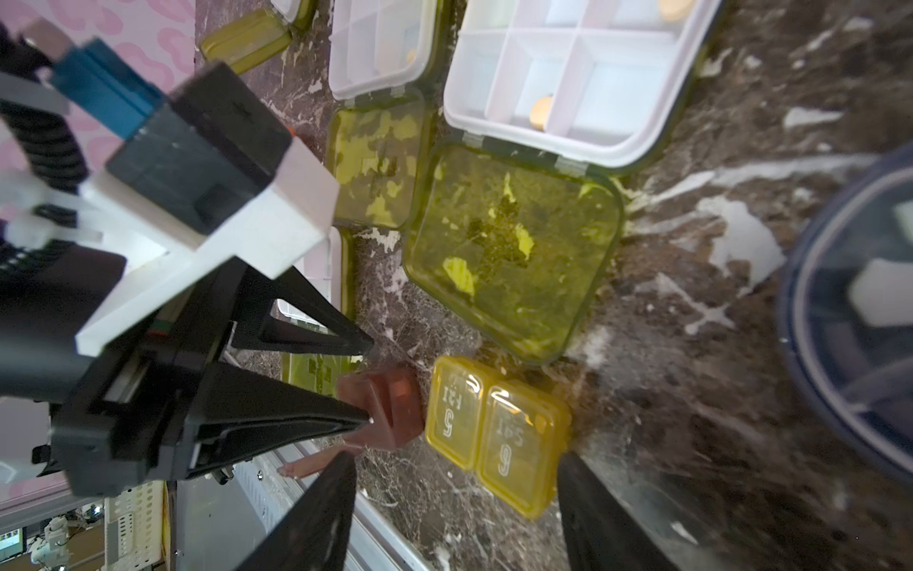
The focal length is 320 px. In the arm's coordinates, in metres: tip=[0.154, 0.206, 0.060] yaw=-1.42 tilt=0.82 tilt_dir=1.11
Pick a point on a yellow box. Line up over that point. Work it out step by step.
Yellow box: pixel (494, 436)
Going straight down, the gripper lands at: (510, 431)
Gap right in the image ≈ -0.007 m
Gap up in the image ≈ -0.004 m
Image right, in the arm's axes = (cos(yaw), sin(yaw)) = (cos(-1.42), sin(-1.42)) = (0.150, -0.989)
Image up, in the arm's axes = (-sin(yaw), cos(yaw)) = (0.989, 0.150)
Move = gap right · image right + gap up · image up = -0.007 · (0.150, -0.989) + (-0.004) · (0.989, 0.150) = (-0.005, 0.006) m
Goal = tip + move = (0.154, 0.206) + (-0.005, 0.006) = (0.149, 0.212) m
Length of the move = √((-0.005)² + 0.006²) = 0.008 m
Already lined up (within 0.02 m)? 0.008 < 0.02, so yes
